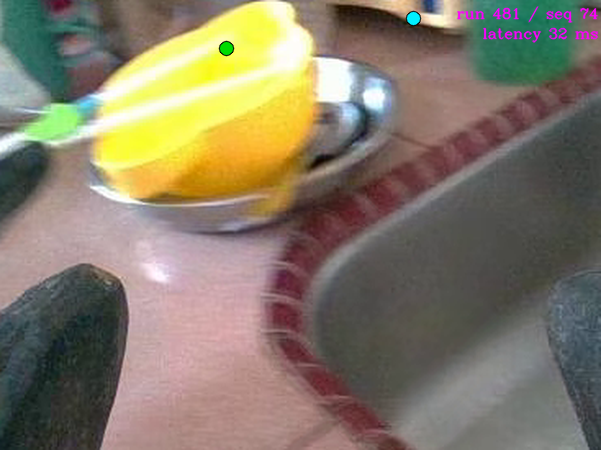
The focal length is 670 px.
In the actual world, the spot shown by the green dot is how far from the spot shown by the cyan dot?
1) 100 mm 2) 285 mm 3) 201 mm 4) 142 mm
4
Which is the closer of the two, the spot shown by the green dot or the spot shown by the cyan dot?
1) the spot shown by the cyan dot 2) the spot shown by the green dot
2
